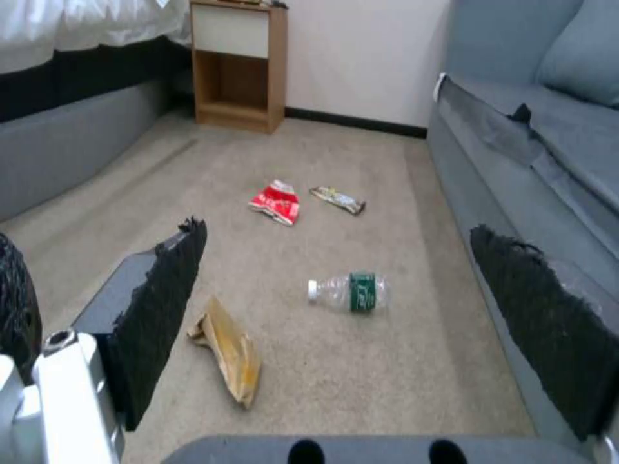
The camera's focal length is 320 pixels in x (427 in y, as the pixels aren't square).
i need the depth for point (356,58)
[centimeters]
168 centimeters.

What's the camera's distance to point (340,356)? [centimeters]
60 centimeters.

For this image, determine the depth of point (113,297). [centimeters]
7 centimeters.

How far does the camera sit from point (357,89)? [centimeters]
174 centimeters.

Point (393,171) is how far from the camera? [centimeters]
134 centimeters.

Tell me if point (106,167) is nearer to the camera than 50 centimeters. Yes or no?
No.

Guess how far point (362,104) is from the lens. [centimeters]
176 centimeters.

